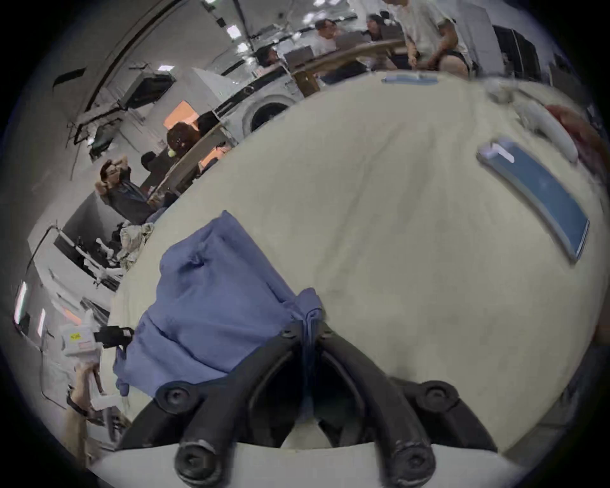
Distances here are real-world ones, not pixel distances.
Report the point-to-point distance between the spot at pixel column 458, row 308 and the spot at pixel column 241, row 115. Answer: Approx. 140.4 centimeters.
Report the point-to-point distance between the spot at pixel column 341, row 145 and the spot at pixel column 204, row 146. Answer: Approx. 133.5 centimeters.
Report the point-to-point distance between the spot at pixel column 344, row 164 and the spot at pixel column 432, row 327. Answer: Approx. 19.4 centimeters.
which is deeper the spot at pixel column 344, row 164 or the spot at pixel column 241, row 115 Answer: The spot at pixel column 241, row 115.
Is the spot at pixel column 308, row 100 in front of the spot at pixel column 458, row 308, as seen from the camera? (Y/N) Answer: N.
Estimate the camera's range to the spot at pixel column 204, row 146. Answer: Approx. 110.9 centimeters.
Quick one: depth of the spot at pixel column 341, row 145? Answer: Approx. 23.9 centimeters.
Find the distance between the spot at pixel column 432, row 327 and the camera. Answer: Approx. 8.4 centimeters.
